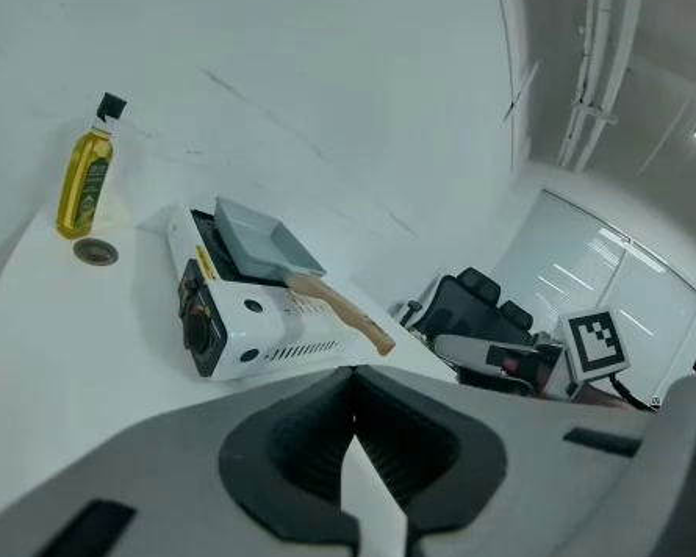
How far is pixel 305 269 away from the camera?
14.57 inches

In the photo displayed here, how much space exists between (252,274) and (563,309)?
2.733 metres

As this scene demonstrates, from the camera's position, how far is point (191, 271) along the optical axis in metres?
0.265

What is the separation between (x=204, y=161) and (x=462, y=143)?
3.518 ft

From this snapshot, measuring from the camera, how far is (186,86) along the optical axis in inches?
10.73

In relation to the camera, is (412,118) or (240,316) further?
(412,118)

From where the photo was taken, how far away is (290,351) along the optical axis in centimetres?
29.6

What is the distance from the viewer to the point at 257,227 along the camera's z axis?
18.57 inches

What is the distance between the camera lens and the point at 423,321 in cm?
176.2

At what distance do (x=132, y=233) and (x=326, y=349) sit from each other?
1.323 feet

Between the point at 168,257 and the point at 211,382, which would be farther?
the point at 168,257

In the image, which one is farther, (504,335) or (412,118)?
(504,335)

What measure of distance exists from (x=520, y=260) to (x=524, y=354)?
8.243ft

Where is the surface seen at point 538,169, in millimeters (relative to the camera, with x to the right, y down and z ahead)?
(2096, -1136, 1993)

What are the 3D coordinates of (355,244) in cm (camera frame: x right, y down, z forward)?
(2.9, -12.3, 85.7)

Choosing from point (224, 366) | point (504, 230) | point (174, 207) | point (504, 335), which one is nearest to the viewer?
point (224, 366)

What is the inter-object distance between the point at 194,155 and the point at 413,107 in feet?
2.125

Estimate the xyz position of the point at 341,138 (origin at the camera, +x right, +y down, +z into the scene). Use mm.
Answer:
(-16, -356, 539)

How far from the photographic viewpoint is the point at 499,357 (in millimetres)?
192

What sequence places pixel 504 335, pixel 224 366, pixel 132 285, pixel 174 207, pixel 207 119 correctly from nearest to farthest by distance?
pixel 224 366 → pixel 132 285 → pixel 207 119 → pixel 174 207 → pixel 504 335

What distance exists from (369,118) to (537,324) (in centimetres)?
247.0

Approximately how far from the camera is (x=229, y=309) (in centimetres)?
24.0

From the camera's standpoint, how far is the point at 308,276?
0.350 m
